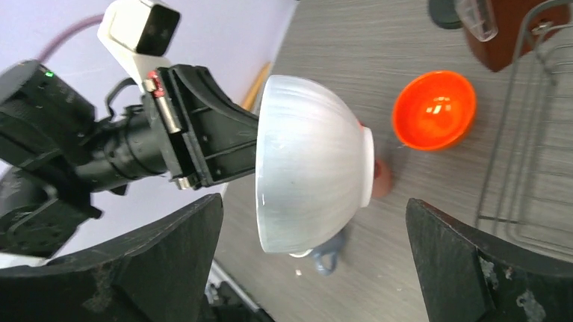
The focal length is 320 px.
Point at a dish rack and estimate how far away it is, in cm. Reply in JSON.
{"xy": [557, 197], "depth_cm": 36.1}
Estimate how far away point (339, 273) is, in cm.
52.6
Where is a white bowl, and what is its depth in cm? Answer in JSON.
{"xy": [315, 143], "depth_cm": 16.8}
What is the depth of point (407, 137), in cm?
45.2
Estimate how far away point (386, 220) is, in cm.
49.4
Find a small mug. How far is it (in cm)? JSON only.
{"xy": [335, 247], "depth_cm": 50.9}
